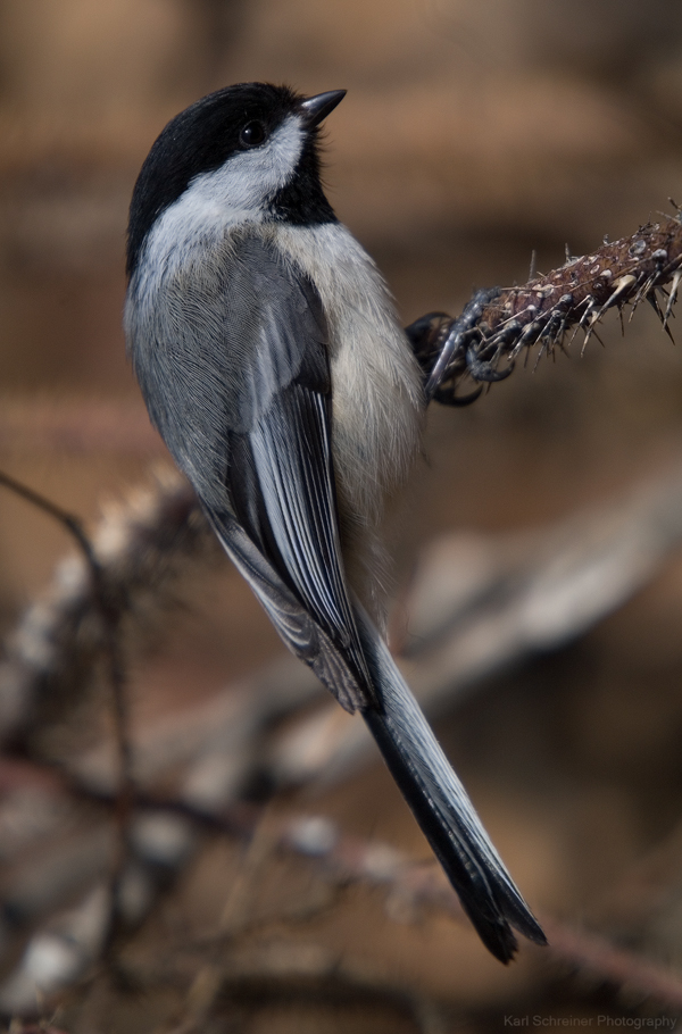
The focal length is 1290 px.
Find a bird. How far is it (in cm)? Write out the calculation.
Pixel: (294, 424)
Endpoints: (192, 103), (499, 956)
Size in the image = √((499 - 192)² + (956 - 103)²) = 907 px
Real size ≈ 12.6 cm
Distance = focal length · real size / size in the image = 1290 · 12.6 / 907 = 17.9 cm
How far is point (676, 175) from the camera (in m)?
0.245
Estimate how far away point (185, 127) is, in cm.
18.4
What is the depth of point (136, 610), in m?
0.195
